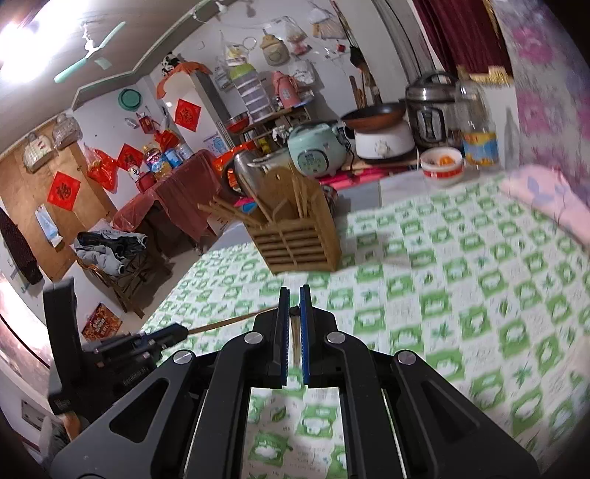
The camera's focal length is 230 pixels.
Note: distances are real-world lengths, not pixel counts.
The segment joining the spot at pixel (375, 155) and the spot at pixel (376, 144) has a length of 3.8 cm.
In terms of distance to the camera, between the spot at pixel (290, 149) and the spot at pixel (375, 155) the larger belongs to the spot at pixel (290, 149).
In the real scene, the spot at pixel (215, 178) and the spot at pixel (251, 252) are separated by 169.5 cm, point to point.
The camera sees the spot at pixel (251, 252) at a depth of 58.7 cm.
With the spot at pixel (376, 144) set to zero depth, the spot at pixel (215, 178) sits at 136.0 cm.
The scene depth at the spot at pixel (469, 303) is 21.9 cm.
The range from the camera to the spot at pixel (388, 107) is 70.9 cm.
